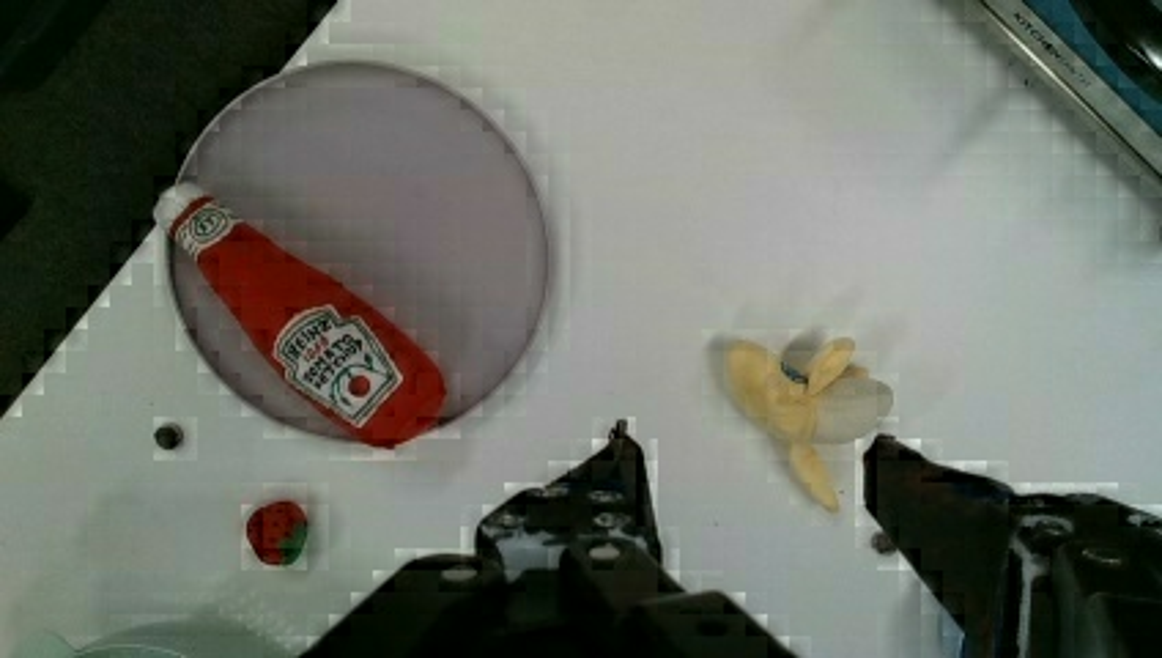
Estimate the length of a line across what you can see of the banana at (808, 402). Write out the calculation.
True size ≈ 7.4 cm
Edges: (769, 434), (855, 365)
Apparent size = sqrt((855 - 769)^2 + (434 - 365)^2) = 110 px
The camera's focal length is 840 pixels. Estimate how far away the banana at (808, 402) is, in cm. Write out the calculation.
Depth = focal length * true size / apparent size = 840 * 7.4 / 110 = 56.5 cm
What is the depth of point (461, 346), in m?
0.557
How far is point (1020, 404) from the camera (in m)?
0.580
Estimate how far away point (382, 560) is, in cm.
56.8
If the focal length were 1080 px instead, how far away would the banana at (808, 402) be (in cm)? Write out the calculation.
Depth = focal length * true size / apparent size = 1080 * 7.4 / 110 = 72.7 cm
